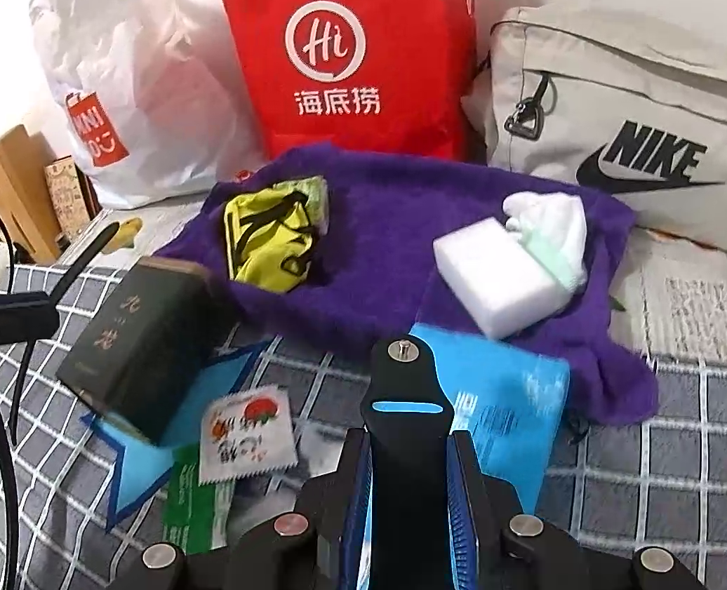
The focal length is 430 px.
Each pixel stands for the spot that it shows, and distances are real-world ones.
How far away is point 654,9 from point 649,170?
0.23 meters

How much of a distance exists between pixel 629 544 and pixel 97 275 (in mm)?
500

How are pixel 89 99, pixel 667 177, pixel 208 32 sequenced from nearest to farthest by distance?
pixel 667 177 < pixel 89 99 < pixel 208 32

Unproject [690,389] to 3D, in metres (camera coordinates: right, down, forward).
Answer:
(0.211, 0.058, 0.216)

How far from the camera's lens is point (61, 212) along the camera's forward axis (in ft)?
2.70

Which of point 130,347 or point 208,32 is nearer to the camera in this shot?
point 130,347

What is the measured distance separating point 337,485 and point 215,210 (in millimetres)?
344

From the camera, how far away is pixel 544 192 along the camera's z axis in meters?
0.35

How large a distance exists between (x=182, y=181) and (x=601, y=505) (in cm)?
50.6

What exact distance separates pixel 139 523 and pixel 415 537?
0.22 meters

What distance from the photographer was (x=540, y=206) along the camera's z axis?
294mm

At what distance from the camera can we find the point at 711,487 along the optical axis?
0.575 ft

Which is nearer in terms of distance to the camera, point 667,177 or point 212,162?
point 667,177

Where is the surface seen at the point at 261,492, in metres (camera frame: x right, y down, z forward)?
(-0.063, 0.114, 0.231)

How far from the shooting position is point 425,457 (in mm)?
113

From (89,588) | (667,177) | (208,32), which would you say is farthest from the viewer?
(208,32)

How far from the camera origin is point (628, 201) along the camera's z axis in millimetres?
327

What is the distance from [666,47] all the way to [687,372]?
29.7cm

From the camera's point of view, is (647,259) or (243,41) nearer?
(647,259)

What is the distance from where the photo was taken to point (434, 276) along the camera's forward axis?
12.69 inches

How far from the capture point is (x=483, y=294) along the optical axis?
260 mm

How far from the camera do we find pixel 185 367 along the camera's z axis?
289mm

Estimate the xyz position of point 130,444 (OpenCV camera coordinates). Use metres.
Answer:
(-0.175, 0.105, 0.272)
